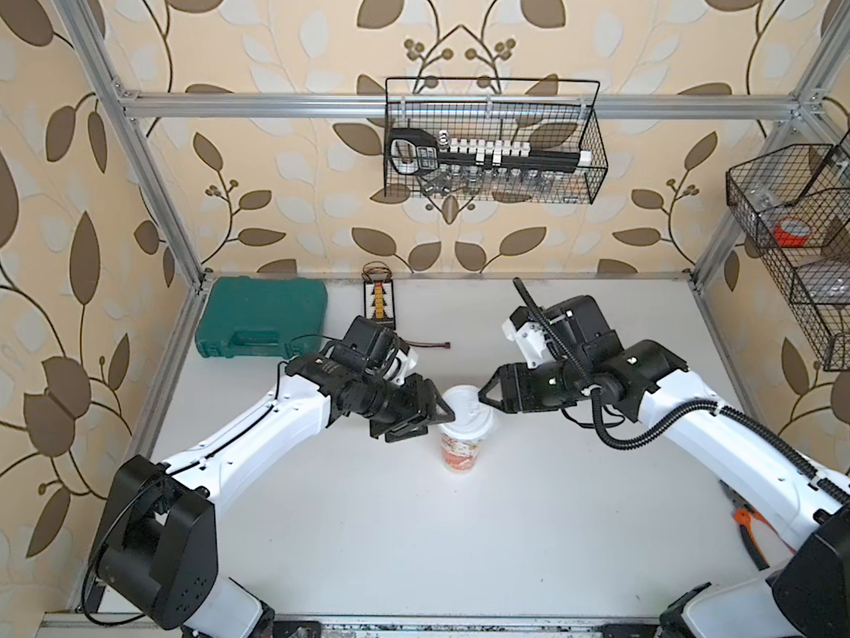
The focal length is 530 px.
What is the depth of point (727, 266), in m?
1.212
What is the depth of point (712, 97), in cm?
94.0
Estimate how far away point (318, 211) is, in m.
1.141
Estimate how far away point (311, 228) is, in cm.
116.9
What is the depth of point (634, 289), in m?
1.231
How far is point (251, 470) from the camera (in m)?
0.506
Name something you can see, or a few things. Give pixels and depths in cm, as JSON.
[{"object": "clear plastic bag in basket", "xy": [826, 278], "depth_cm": 80.6}, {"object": "white black connector strip", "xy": [467, 149], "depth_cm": 83.1}, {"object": "red item in basket", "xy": [786, 238], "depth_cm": 83.4}, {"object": "black handled scissors", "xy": [419, 138], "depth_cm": 81.8}]
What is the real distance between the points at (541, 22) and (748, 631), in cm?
87.4
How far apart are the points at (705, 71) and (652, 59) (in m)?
0.101
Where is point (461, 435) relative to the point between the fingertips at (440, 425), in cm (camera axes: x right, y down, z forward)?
3.0, 1.3, -1.3
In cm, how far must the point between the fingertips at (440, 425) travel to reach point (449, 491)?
17.1
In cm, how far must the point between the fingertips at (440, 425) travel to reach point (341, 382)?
25.7
